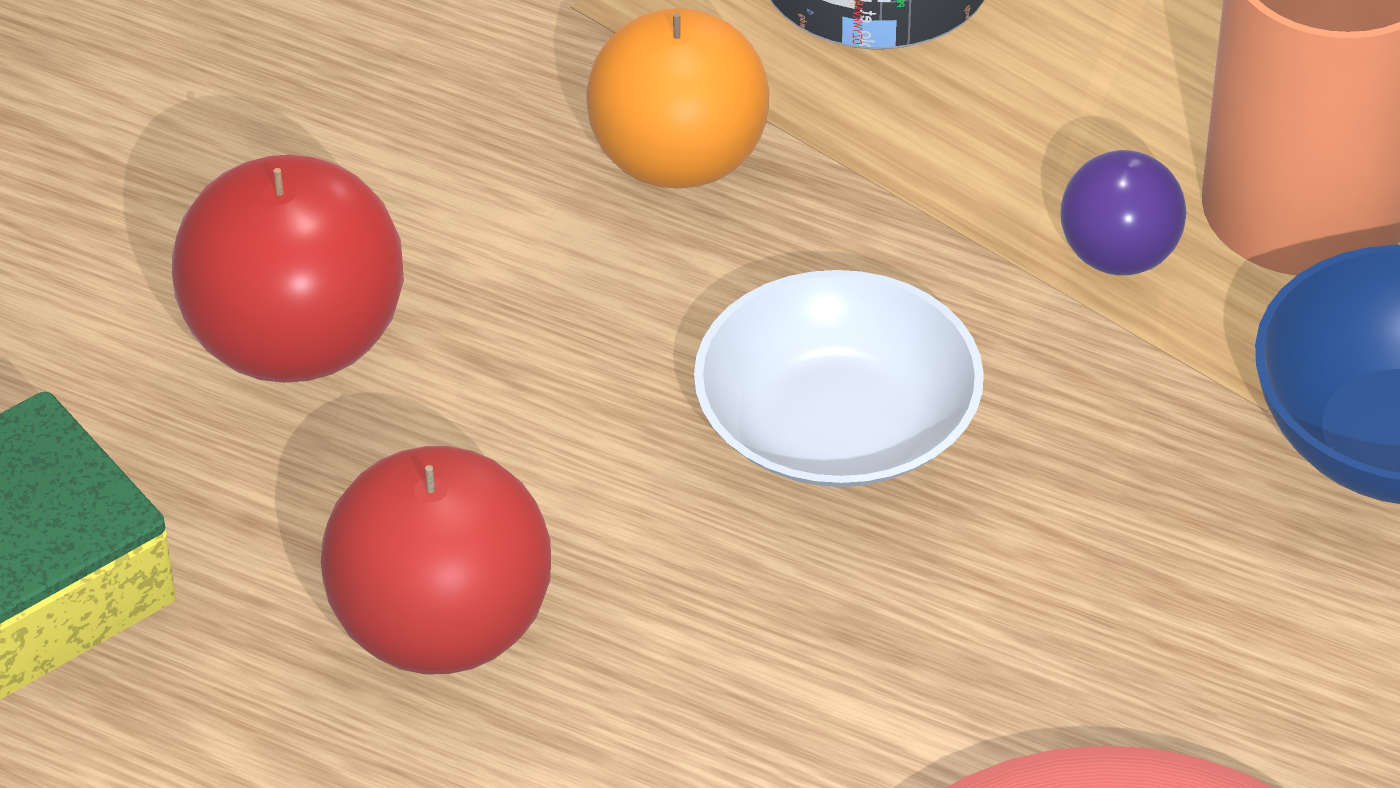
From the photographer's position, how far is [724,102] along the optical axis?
147.5 centimetres

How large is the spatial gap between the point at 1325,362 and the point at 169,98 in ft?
1.392

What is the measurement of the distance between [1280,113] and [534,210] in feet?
0.865

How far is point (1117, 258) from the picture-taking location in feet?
4.789

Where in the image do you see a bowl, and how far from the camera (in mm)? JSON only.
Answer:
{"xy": [838, 377], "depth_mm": 1447}

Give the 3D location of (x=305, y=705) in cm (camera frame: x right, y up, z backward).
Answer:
(-12.4, -9.8, -135.9)

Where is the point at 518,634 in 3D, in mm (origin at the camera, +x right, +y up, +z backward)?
(-57, -75, -1347)

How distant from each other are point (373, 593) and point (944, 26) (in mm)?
356

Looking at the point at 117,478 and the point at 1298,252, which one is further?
the point at 1298,252

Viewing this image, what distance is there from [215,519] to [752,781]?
0.206 m

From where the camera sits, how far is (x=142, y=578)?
53.85 inches

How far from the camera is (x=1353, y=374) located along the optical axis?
4.739ft

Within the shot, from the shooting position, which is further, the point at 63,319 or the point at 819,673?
the point at 63,319

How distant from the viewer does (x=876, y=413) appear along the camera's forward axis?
143.6 cm

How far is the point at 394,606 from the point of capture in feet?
4.344

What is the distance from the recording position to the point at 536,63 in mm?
1558

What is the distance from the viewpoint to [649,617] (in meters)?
1.382

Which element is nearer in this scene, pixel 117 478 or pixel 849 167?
pixel 117 478
